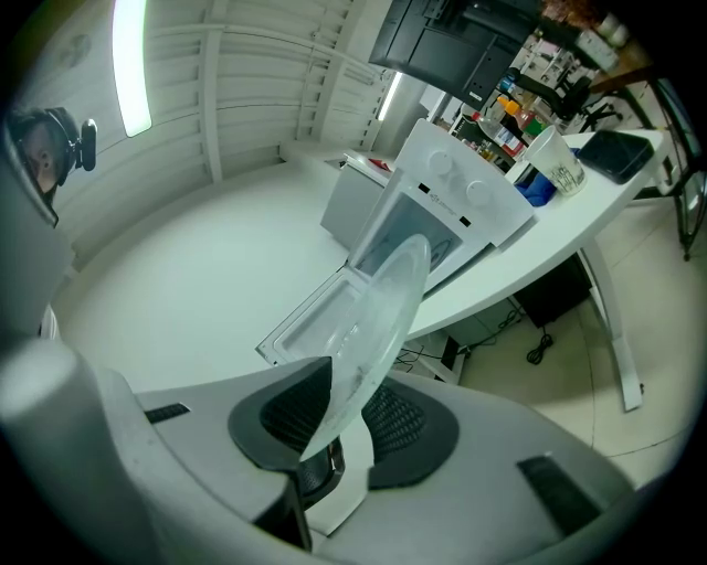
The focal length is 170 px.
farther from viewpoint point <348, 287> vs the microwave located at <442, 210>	point <348, 287>
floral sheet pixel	not in view
